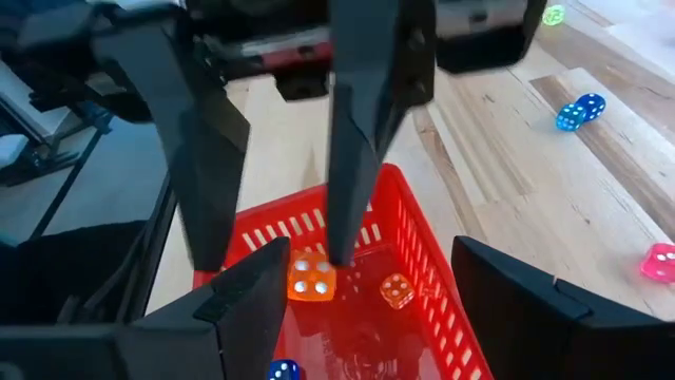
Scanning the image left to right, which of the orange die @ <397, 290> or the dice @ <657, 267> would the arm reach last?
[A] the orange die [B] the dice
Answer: [B] the dice
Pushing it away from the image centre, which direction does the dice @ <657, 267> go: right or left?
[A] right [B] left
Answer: [A] right
